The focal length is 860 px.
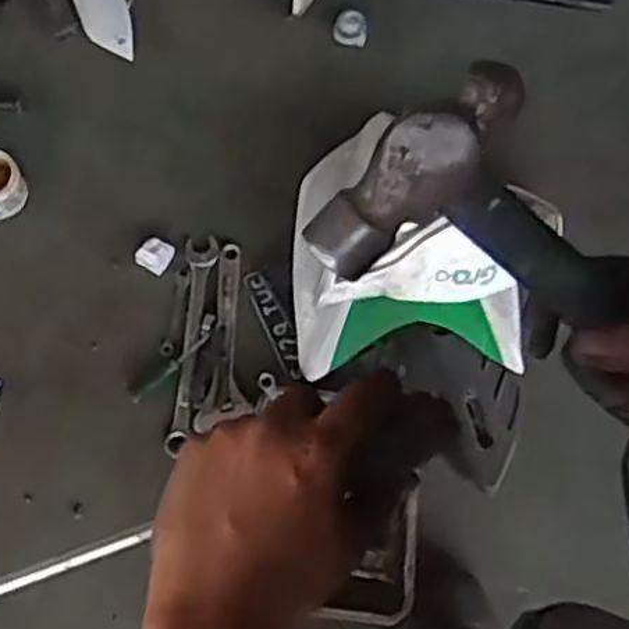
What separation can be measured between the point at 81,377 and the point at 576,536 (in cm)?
84.0

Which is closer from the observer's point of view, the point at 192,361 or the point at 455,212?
the point at 455,212

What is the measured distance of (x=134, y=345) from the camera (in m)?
1.470

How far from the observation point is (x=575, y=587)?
1414 millimetres

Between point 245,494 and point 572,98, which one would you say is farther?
point 572,98

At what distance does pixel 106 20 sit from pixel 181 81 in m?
0.189

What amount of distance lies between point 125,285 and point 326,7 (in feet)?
2.145

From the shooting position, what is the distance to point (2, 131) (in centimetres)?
155.4

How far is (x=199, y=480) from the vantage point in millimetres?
366

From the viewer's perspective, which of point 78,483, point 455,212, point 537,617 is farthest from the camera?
point 78,483

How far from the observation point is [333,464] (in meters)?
0.364

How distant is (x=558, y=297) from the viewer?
40.7 cm

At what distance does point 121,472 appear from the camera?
1.385 m

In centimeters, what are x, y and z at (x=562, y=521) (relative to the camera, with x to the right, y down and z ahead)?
(37.9, 32.2, 139.8)

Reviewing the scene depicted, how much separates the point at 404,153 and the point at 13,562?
117.7 centimetres

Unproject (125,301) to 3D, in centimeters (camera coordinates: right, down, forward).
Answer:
(-33.2, -2.3, 148.2)

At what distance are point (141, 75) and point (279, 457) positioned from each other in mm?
1402

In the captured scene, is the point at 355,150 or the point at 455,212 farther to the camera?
the point at 355,150

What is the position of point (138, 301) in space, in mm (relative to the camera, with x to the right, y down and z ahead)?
(-310, -23, 1482)

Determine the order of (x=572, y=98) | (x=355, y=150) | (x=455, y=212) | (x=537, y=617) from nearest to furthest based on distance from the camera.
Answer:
(x=455, y=212) < (x=537, y=617) < (x=355, y=150) < (x=572, y=98)

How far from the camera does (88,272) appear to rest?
4.912 ft

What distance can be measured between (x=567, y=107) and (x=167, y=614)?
1.611 m

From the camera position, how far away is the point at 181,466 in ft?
1.234
